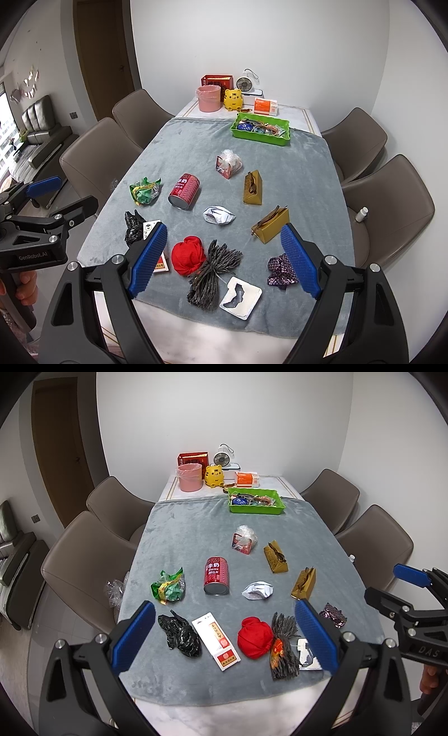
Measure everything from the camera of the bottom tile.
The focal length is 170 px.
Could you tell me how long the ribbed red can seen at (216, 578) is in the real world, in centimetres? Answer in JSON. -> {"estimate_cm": 10.4}
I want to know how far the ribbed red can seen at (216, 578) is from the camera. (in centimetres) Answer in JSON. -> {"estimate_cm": 42.3}
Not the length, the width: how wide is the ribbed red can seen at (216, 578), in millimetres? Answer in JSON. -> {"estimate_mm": 63}
